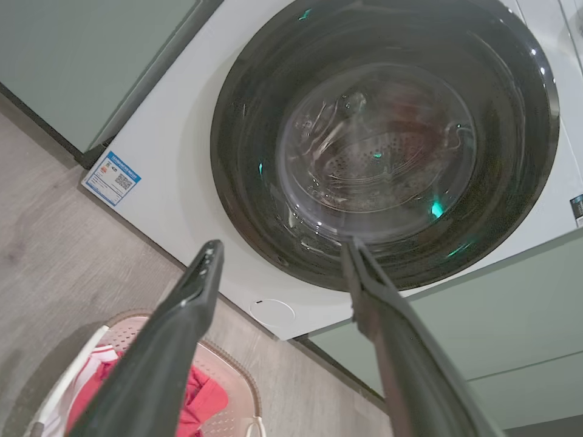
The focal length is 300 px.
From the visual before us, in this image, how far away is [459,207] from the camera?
48.4cm

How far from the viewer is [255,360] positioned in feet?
2.449

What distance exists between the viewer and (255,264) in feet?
2.103

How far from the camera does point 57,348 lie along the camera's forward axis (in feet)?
1.480

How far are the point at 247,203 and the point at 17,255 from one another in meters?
0.381

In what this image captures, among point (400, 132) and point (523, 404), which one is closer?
point (400, 132)

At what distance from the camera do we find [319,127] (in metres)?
0.471

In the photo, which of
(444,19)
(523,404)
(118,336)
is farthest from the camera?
(523,404)

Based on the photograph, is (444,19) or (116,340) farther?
(116,340)

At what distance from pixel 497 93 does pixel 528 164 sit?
119 millimetres

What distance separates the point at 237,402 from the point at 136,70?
22.06 inches

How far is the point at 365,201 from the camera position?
54.1cm

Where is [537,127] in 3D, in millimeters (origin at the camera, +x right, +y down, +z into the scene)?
(328, -121, 385)

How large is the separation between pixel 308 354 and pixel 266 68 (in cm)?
81.8

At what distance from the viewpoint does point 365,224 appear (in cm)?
55.5

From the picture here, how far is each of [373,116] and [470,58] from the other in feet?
0.465

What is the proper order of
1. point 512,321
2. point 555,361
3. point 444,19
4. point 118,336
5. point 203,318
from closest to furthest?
point 203,318
point 444,19
point 118,336
point 512,321
point 555,361

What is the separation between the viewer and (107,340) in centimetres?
41.6

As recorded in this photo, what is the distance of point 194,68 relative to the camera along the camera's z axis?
0.417 metres

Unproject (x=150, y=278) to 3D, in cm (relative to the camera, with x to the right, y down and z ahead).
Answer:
(-29.7, 12.7, 63.2)

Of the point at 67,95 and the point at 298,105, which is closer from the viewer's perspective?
the point at 298,105

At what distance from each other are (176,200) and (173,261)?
0.193 meters

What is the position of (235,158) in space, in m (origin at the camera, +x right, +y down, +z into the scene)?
(-0.087, -0.094, 0.465)
